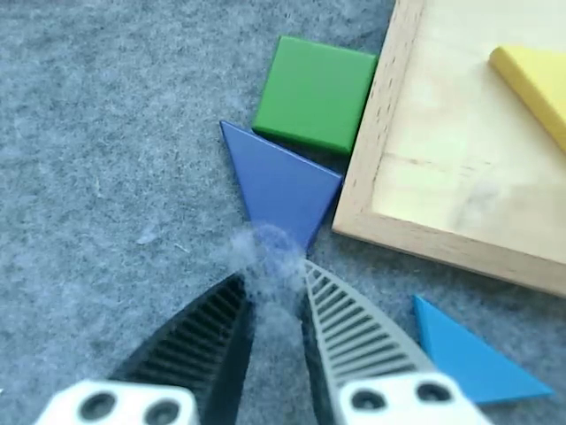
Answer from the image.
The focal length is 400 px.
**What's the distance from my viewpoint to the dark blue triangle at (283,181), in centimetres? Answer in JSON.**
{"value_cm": 13.1}

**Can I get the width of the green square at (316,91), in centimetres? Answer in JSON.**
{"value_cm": 3.4}

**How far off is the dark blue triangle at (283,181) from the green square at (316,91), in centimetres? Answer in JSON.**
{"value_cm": 3.2}

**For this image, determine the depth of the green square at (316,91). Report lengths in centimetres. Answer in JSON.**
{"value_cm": 13.3}

